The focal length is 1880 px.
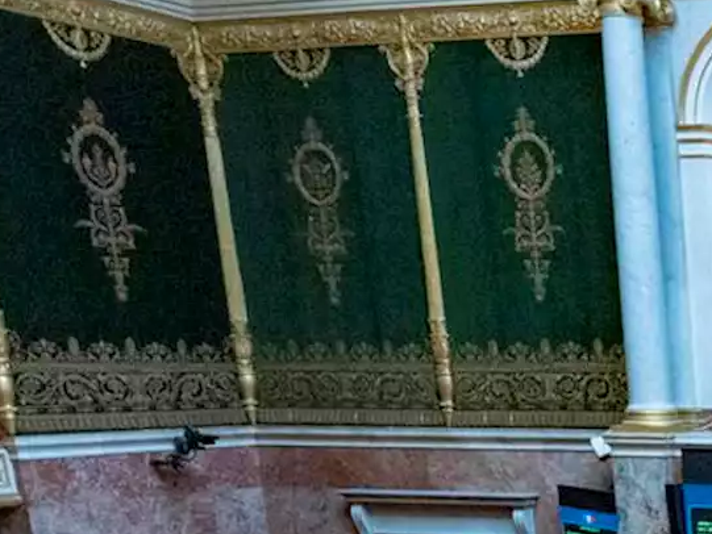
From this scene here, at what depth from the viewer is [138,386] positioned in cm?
1622

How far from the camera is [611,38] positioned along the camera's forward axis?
16182mm

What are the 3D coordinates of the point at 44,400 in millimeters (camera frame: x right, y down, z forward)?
(-2504, 1073, 15100)

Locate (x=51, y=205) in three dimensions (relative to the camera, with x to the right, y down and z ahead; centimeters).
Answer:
(-252, -51, 1552)

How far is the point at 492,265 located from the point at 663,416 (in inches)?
81.8

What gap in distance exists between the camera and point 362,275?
57.6 ft

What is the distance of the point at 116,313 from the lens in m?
16.1

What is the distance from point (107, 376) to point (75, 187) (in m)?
1.62

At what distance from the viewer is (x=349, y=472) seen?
17.7m

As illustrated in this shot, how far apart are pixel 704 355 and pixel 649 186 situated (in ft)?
5.37

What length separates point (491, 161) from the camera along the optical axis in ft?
55.9

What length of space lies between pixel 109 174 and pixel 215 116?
5.95ft

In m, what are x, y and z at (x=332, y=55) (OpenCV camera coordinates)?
(-0.22, -1.96, 17.42)

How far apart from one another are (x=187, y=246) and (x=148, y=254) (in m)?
0.69

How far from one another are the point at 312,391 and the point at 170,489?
192cm

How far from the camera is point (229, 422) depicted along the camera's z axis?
57.6ft

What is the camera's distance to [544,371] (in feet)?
56.0

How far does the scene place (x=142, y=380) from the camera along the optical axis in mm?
16282
